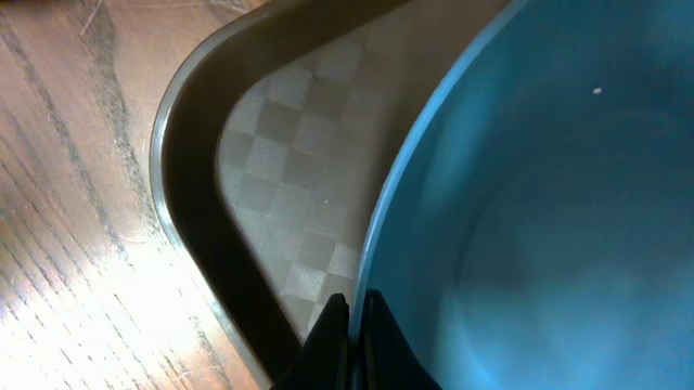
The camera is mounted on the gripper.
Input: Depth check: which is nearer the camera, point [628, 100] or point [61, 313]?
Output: point [628, 100]
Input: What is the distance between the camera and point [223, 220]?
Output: 4.7 inches
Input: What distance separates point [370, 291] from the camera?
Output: 3.6 inches
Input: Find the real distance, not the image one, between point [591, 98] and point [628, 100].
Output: 0.5 inches
